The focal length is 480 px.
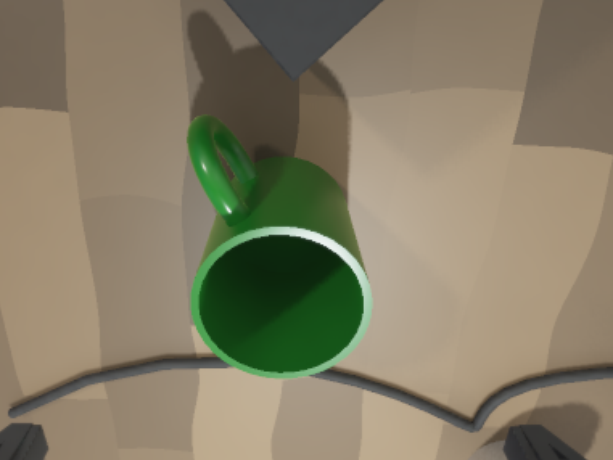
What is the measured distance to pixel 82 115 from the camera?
221 millimetres

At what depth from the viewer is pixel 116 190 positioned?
0.24m

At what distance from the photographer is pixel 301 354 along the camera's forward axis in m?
0.20

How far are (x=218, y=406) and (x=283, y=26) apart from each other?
9.60 inches

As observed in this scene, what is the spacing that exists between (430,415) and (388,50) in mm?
222

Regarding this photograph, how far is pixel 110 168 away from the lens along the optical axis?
23.3 cm

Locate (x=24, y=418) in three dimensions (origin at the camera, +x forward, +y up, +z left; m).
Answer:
(0.303, -0.123, 0.184)

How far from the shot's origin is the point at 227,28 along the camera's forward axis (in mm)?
208

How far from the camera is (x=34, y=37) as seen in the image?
206 mm

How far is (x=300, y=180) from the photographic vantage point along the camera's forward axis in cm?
20.5

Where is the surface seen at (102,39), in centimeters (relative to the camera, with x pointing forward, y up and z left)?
(20.8, 8.5, 9.1)

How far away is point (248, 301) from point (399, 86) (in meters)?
0.12

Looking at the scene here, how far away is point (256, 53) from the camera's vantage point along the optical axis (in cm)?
21.3
